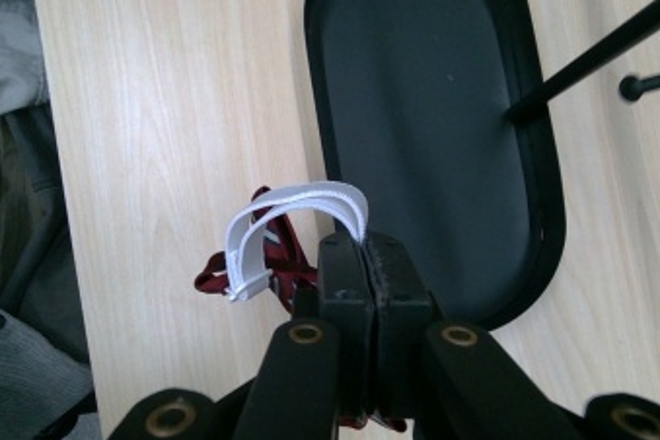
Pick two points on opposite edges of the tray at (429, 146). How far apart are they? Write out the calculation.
Real size ≈ 15.5 cm
Opposite edges: (330, 175), (553, 140)
Size in pixels = √((553 − 330)² + (175 − 140)²) = 226 px
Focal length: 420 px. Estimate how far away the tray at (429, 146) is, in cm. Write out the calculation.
Distance = focal length × real size / size in pixels = 420 × 15.5 / 226 = 28.8 cm
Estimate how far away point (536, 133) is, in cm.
29.9
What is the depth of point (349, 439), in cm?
30.9
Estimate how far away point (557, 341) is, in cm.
31.1
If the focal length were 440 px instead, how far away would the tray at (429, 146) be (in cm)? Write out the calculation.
Distance = focal length × real size / size in pixels = 440 × 15.5 / 226 = 30.2 cm
